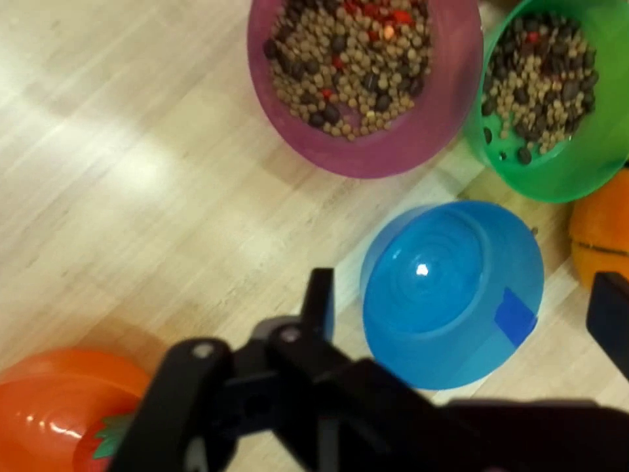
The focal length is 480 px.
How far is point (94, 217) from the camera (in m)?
0.25
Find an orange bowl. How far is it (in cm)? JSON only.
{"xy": [35, 393], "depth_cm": 26.3}
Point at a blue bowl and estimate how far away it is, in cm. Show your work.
Pixel: (441, 354)
Edges: (362, 297), (542, 294)
Apparent span = √((542 - 362)² + (297 - 294)²) = 180 px
Actual span ≈ 11.6 cm
Distance from the camera = focal length · actual span / apparent span = 480 · 11.6 / 180 = 30.9 cm
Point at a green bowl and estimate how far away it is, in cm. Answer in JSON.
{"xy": [621, 111], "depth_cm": 29.7}
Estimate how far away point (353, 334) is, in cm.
32.5
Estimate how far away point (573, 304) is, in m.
0.38
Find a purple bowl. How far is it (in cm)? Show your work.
Pixel: (375, 154)
Edges: (254, 89), (477, 89)
Apparent span = 477 - 254 = 223 px
Actual span ≈ 12.4 cm
Distance from the camera = focal length · actual span / apparent span = 480 · 12.4 / 223 = 26.7 cm
